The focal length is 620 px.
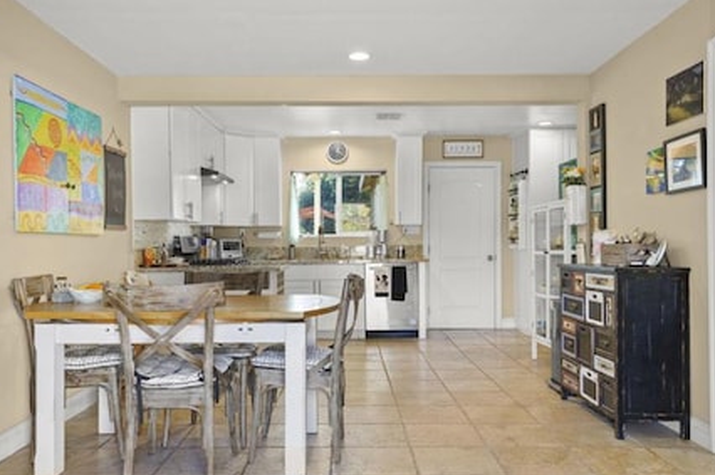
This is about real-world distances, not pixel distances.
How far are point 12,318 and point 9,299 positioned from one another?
0.35 feet

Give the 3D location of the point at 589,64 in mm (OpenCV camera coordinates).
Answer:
(1682, -1251, 4501)

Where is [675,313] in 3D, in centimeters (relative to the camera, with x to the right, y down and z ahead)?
(177, 42, 344)

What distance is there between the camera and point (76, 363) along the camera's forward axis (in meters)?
2.98

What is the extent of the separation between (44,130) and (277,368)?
1992 mm

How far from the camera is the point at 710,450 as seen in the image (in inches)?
126

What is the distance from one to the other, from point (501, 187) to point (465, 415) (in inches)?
171

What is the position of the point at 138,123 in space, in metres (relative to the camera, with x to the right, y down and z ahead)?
(-1.85, -0.96, 5.19)

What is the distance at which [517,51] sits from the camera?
13.8 feet

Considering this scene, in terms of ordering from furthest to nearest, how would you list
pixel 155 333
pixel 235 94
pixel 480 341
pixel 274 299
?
pixel 480 341, pixel 235 94, pixel 274 299, pixel 155 333

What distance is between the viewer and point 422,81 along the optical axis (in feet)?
15.7

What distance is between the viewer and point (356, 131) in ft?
24.0

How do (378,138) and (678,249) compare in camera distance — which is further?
(378,138)

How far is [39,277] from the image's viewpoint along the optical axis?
3369 mm

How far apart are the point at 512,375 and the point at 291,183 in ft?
12.5

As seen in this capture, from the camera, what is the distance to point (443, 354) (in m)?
5.94

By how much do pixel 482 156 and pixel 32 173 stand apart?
5.47 meters

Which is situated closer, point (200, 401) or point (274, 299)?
point (200, 401)

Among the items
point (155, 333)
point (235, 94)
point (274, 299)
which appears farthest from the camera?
point (235, 94)

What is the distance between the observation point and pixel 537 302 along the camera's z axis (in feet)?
20.1

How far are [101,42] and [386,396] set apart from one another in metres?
3.04

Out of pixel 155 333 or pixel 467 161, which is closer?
pixel 155 333

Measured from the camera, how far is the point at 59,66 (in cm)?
380
